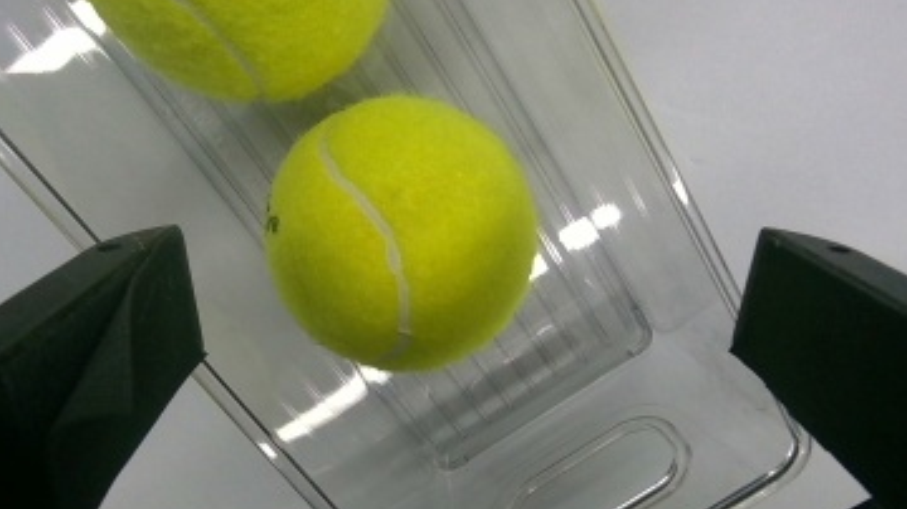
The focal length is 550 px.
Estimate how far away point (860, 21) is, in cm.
16.8
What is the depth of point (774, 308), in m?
0.084
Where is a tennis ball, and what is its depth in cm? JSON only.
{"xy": [248, 39], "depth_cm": 10.5}
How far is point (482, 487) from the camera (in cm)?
18.5
